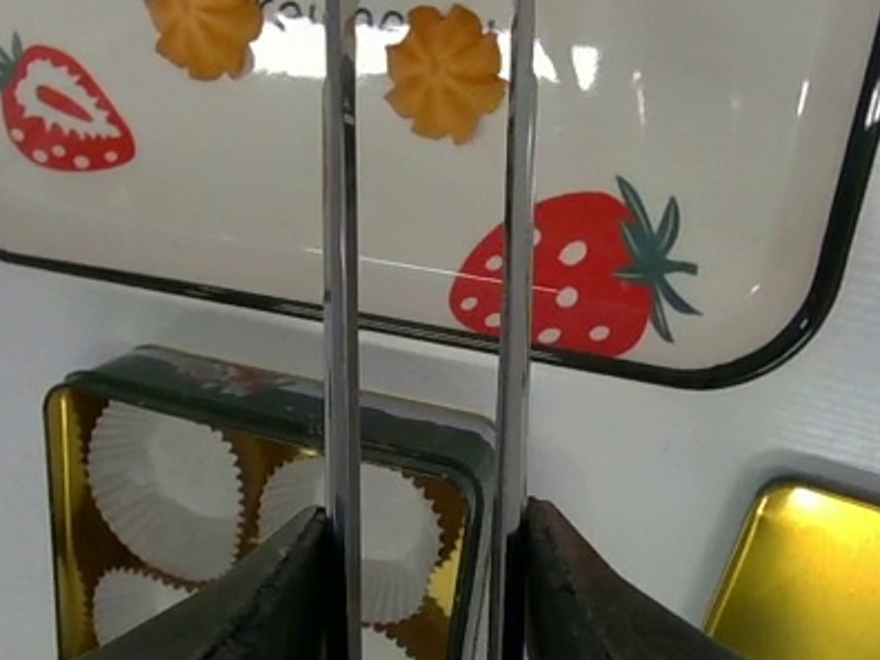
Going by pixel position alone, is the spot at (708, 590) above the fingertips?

No.

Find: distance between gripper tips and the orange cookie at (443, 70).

Approximately 7.9 inches.

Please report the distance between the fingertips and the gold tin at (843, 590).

Approximately 9.2 inches.

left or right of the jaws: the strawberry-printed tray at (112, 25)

Left.

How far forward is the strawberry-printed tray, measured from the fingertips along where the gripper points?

Approximately 9.3 inches.

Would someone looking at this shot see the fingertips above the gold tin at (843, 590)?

Yes.

